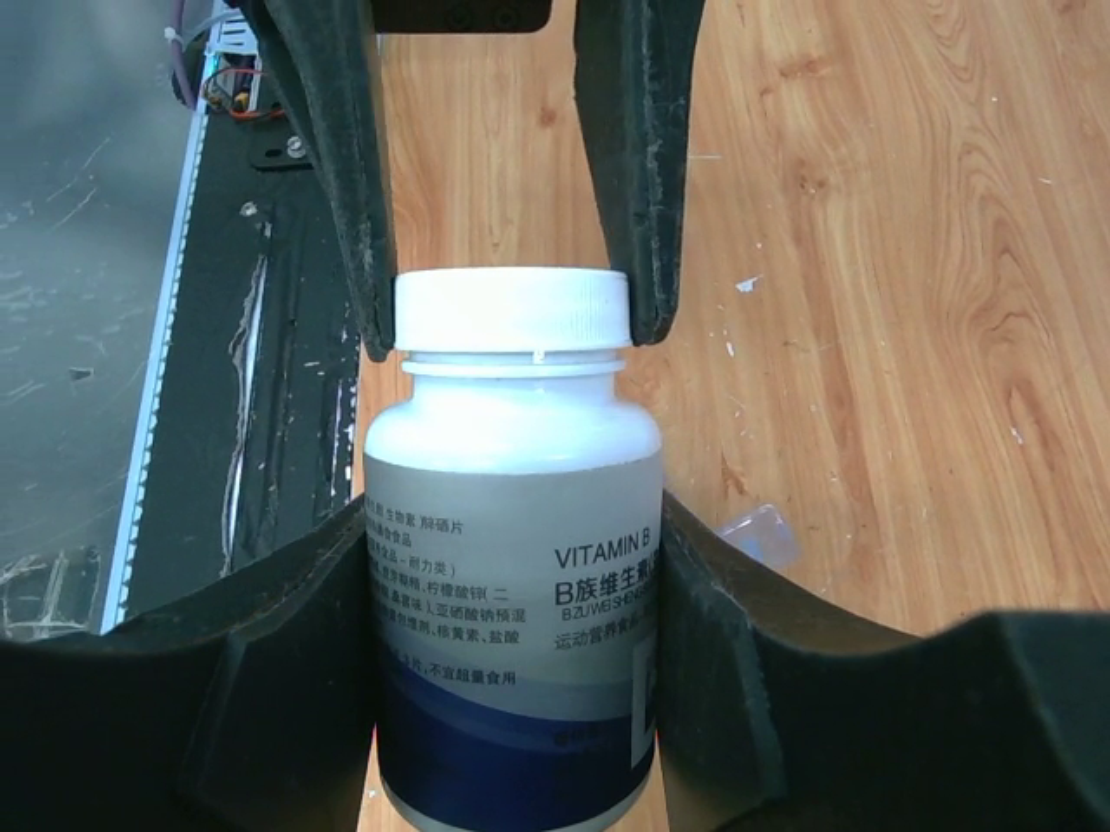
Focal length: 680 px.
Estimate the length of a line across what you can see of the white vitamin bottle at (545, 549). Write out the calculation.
Physical span ≈ 4.5 cm
Endpoints: (368, 549), (658, 549)
Span in the image = 658 − 368 = 290 px
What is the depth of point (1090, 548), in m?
0.33
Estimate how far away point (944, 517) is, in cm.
33.7
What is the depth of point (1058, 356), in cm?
36.0
